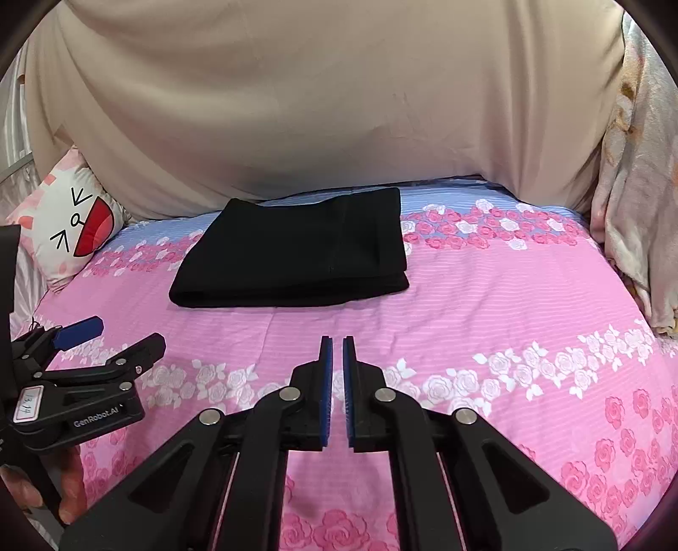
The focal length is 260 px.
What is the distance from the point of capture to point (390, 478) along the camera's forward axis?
144 millimetres

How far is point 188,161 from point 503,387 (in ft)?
1.957

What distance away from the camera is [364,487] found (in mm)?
141

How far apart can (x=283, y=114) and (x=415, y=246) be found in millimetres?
279

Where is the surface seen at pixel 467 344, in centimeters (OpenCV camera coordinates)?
(12.5, 6.8, 22.2)

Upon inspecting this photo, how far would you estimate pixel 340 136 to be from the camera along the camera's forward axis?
363mm

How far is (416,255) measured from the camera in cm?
34.1

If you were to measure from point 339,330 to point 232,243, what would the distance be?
0.191 meters

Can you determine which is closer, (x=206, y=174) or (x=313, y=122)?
(x=313, y=122)

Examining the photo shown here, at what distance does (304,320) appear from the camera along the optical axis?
0.279 meters

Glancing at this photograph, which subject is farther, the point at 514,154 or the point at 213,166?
the point at 213,166

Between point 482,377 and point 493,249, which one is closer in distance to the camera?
point 482,377

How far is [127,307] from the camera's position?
330mm

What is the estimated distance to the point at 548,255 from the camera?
0.980 ft

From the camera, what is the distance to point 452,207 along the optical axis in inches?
16.33

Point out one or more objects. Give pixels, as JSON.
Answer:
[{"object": "pale patterned blanket", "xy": [632, 191]}]

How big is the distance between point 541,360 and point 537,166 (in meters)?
0.357

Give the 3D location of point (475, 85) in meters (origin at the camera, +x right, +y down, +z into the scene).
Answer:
(0.210, -0.288, 0.279)
